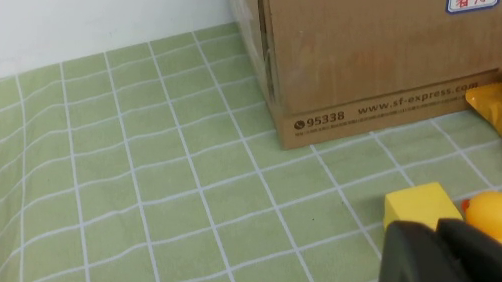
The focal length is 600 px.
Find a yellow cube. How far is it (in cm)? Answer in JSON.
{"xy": [419, 206], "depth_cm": 39.8}
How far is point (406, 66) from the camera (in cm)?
46.9
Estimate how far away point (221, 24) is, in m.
0.709
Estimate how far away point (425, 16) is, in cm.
43.9
